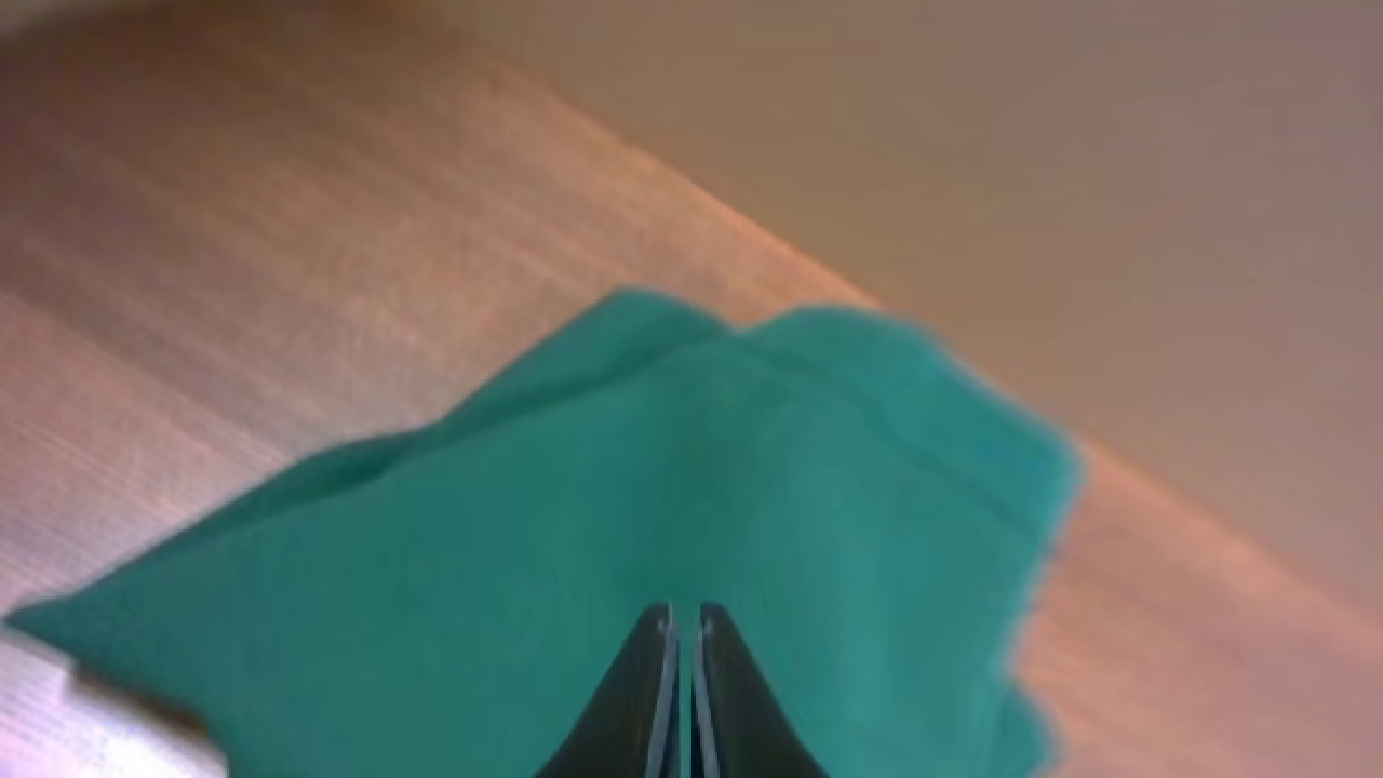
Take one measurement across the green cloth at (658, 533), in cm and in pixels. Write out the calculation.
Physical size ≈ 37.3 cm
Opposite edges: (180, 535), (1053, 533)
Apparent size = sqrt((1053 - 180)^2 + (535 - 533)^2) = 873 px
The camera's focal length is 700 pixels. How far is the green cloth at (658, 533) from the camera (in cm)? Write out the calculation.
Depth = focal length * physical size / apparent size = 700 * 37.3 / 873 = 29.9 cm
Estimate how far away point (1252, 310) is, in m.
0.330
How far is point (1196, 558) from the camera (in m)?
0.397
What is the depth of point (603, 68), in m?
0.401
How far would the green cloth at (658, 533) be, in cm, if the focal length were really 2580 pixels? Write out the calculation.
Depth = focal length * physical size / apparent size = 2580 * 37.3 / 873 = 110.2 cm
